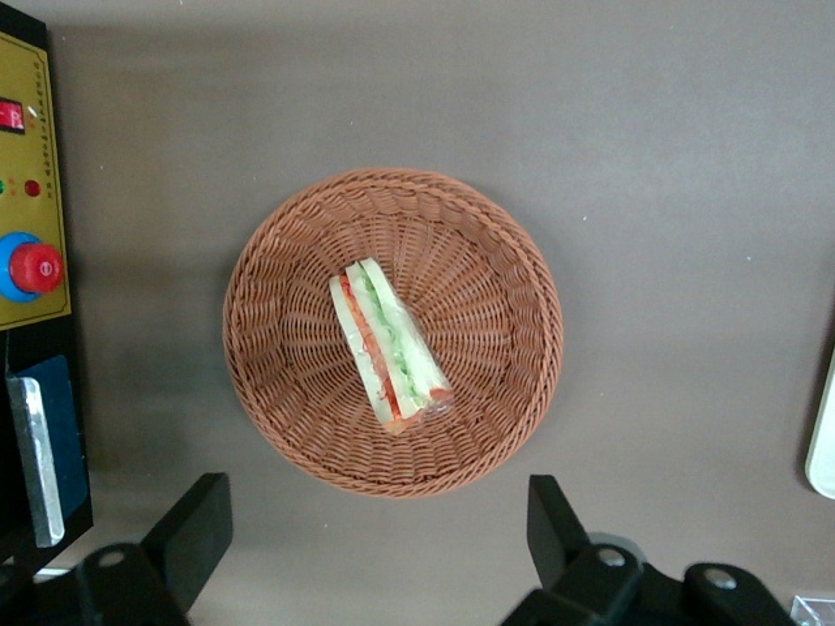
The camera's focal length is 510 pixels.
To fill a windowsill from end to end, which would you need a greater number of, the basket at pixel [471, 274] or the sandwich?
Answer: the sandwich
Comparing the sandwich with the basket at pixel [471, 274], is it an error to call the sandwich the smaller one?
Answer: no
